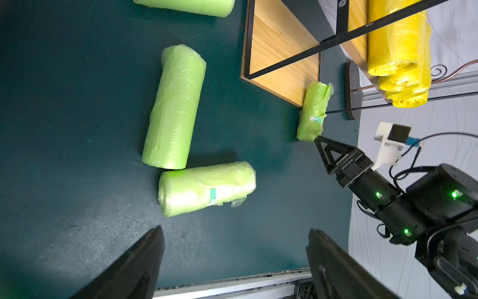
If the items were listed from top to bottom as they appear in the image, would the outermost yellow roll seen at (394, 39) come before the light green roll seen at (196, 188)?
yes
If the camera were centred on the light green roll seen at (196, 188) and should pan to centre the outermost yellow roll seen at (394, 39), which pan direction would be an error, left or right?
left
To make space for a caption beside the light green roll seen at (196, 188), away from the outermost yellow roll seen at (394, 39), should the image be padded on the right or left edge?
left
